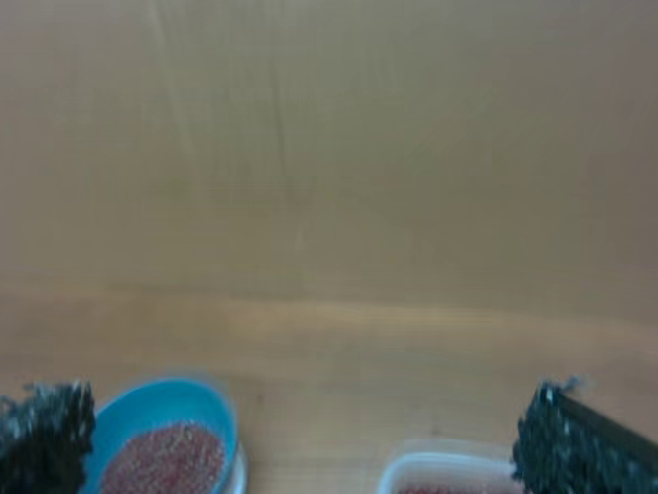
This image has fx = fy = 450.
For the spot at pixel (122, 78) and the bowl seen at (119, 421), how much farther from the camera is the first? Roughly is fine.

9 cm

What's the camera depth reading for the spot at pixel (532, 93)? Roughly is fine.

49 cm

Is the gap between the camera and the spot at pixel (96, 220) smaller than 100 cm? (yes/no)

Yes

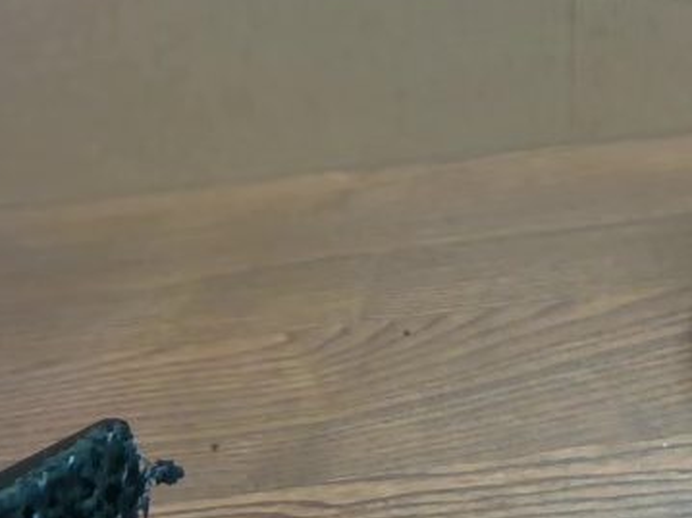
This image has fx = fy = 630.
What's the camera depth reading for the spot at pixel (45, 503)? Roughly is fine.

8 cm

Is the gap between the camera and the spot at pixel (135, 62) smaller than 40 cm? (yes/no)

No

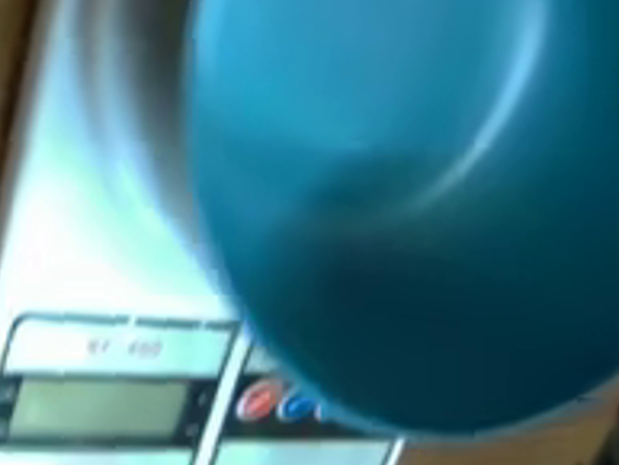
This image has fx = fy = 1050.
What's the camera depth reading for the spot at pixel (222, 81)? Roughly is fine.

26 cm

Is the gap between the camera and the spot at pixel (194, 49) smaller than 24 cm? (yes/no)

Yes

